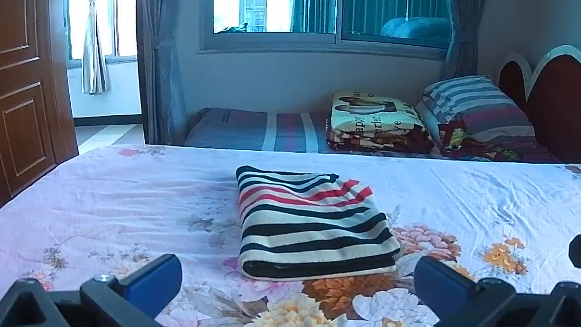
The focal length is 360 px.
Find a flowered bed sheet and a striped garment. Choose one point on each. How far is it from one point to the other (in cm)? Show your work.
Flowered bed sheet: pixel (69, 212), depth ≈ 54.7 cm
Striped garment: pixel (309, 226), depth ≈ 45.9 cm
Offset in the image plane ≈ 42.7 cm
Depth offset = 54.7 − 45.9 = 8.8 cm
Total distance = √(offset in the image plane² + depth offset²) = √(42.7² + 8.8²) = 43.6 cm
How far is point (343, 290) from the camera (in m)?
0.404
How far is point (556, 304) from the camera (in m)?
0.071
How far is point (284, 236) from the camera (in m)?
0.446
